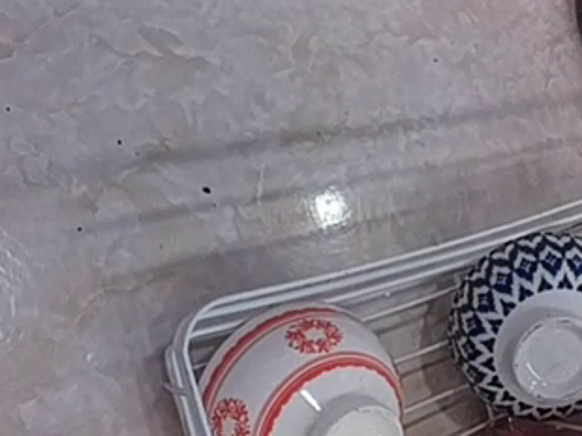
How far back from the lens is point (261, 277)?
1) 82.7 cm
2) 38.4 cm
2
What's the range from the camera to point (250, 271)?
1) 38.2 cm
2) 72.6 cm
1
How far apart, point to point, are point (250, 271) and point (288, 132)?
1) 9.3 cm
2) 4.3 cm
1
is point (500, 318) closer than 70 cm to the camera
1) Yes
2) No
1
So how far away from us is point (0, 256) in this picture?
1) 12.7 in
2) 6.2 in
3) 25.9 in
1
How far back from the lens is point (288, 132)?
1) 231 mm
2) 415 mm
2
